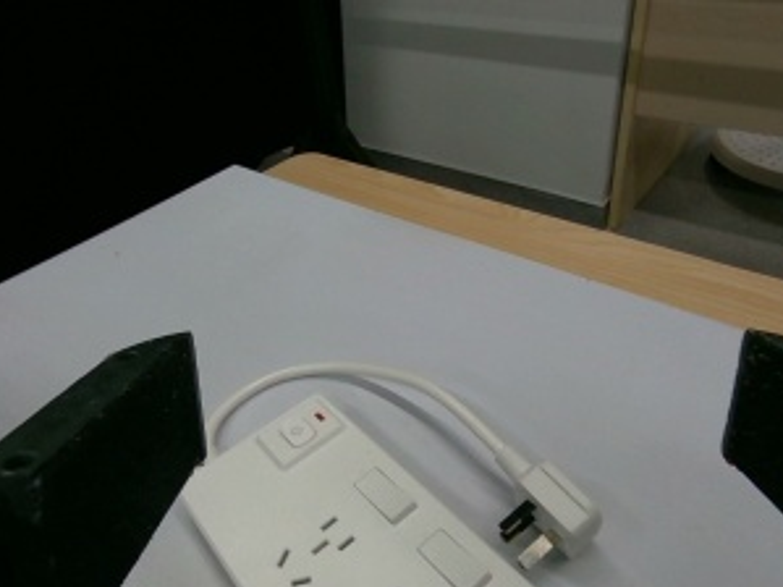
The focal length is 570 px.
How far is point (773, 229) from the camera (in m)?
1.51
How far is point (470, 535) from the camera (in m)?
0.24
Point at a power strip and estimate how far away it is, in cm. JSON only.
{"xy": [346, 551], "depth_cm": 23.5}
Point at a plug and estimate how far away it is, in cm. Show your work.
Pixel: (559, 509)
Edges: (522, 499), (577, 554)
Size in the image = √((577 − 522)² + (554 − 499)²) = 78 px
True size ≈ 3.1 cm
Distance = focal length × true size / size in the image = 570 × 3.1 / 78 = 22.7 cm
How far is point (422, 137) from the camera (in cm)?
176.3
